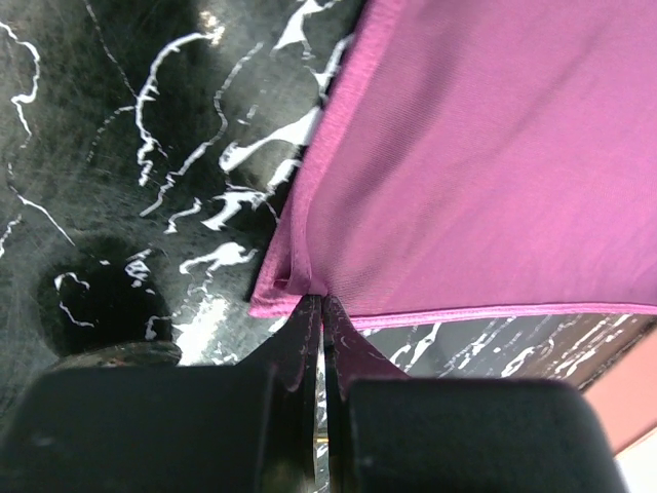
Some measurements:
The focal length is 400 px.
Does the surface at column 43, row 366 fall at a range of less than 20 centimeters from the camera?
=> yes
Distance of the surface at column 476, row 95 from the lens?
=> It's 13.1 centimeters away.
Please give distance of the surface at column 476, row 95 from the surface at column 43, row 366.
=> approx 16.3 centimeters
